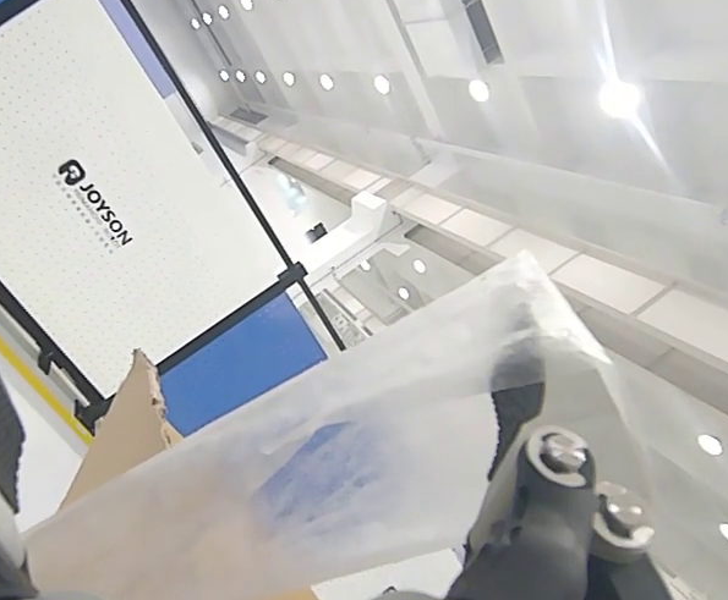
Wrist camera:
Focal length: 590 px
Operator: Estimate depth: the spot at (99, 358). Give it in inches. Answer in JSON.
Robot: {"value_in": 93}
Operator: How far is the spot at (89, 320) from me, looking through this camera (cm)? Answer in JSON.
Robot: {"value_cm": 228}
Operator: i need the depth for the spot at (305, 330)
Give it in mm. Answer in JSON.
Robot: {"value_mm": 2692}
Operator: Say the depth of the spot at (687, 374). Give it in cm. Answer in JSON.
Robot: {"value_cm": 974}
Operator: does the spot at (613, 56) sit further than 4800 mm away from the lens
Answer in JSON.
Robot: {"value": true}
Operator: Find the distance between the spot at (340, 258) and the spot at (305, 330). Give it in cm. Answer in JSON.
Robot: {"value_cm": 1101}
